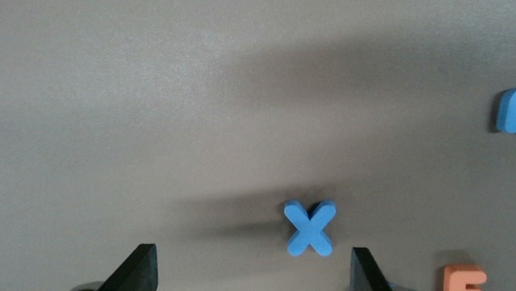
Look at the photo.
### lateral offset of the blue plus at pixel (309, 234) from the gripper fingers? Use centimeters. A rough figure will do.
Right 3 cm

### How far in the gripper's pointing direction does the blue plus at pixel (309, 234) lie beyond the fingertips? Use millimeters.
25 mm

